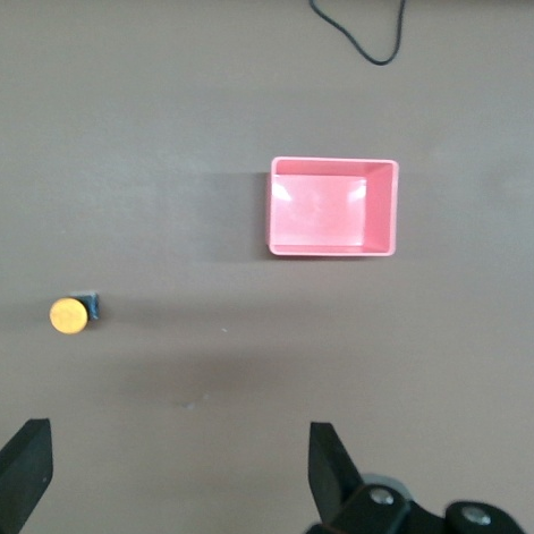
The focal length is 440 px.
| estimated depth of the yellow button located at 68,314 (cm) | 47.3 |
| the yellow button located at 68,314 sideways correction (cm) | 14.3 left |
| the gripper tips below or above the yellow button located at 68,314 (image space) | below |
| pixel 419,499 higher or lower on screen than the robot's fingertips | lower |
